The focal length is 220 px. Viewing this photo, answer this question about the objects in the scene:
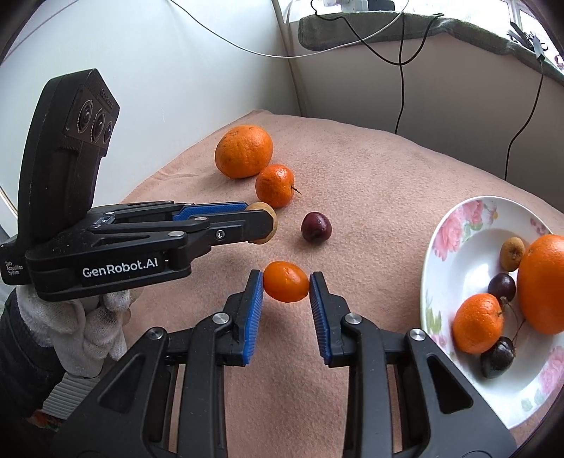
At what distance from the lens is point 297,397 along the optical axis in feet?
0.32

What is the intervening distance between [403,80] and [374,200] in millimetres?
278

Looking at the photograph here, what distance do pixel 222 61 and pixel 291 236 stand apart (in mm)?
357

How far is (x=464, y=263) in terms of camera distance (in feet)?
0.37

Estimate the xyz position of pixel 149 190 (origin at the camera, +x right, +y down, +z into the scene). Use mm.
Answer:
(-215, -51, 298)

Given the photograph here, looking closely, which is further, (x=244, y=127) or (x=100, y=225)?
(x=244, y=127)

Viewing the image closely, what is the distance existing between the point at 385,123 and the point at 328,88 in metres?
0.15

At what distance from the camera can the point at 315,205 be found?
201 millimetres

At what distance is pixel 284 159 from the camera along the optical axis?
0.27 meters

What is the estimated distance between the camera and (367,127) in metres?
0.41

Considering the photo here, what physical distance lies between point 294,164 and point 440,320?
0.22m

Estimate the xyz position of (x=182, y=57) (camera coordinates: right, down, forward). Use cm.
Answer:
(-16.9, -27.6, 25.3)

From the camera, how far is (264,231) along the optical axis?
0.14m

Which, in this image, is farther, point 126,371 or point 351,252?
point 351,252

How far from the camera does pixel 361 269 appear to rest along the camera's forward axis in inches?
5.88

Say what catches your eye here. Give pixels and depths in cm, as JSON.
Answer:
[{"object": "dark cherry", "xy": [316, 227], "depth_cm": 16.5}, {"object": "floral plate", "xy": [458, 254], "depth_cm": 11.5}, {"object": "small orange kumquat", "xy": [286, 281], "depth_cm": 11.6}]

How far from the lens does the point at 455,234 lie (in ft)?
0.39
